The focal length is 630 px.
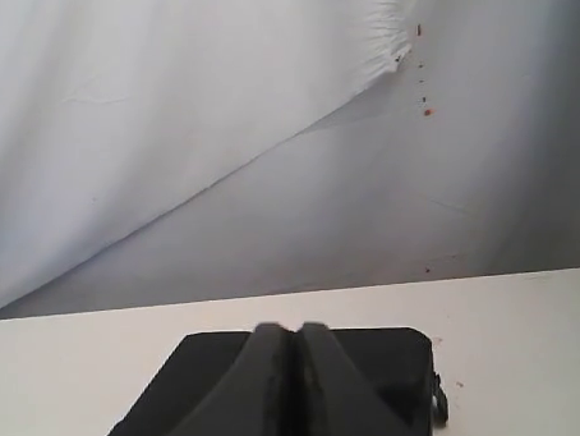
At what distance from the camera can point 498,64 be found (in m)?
0.865

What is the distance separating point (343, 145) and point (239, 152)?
15.5 cm

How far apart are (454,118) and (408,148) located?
0.076m

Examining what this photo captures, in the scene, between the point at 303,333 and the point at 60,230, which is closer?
the point at 303,333

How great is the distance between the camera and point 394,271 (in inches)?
39.45

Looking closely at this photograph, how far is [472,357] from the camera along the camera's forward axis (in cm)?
55.9

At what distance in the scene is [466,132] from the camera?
904 millimetres

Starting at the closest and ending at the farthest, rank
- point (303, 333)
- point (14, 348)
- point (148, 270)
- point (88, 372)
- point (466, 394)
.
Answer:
point (303, 333), point (466, 394), point (88, 372), point (14, 348), point (148, 270)

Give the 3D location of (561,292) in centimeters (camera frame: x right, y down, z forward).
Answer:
(27.5, 7.5, 64.6)

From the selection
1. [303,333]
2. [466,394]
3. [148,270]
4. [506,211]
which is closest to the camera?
[303,333]

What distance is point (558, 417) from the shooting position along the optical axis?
472 millimetres

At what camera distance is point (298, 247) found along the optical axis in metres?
1.001

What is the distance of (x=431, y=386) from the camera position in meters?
0.460

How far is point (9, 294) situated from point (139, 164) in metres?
0.348

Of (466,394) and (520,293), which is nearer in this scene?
(466,394)

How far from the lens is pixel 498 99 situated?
34.69 inches

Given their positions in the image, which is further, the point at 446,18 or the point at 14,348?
the point at 446,18

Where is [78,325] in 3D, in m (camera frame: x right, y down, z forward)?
(-0.248, 0.126, 0.736)

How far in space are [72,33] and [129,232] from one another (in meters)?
0.309

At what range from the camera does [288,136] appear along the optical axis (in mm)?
926

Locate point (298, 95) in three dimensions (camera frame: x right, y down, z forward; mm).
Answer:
(12, -175, 901)

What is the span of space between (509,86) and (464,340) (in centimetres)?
43.3

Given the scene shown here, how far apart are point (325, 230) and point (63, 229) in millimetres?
426
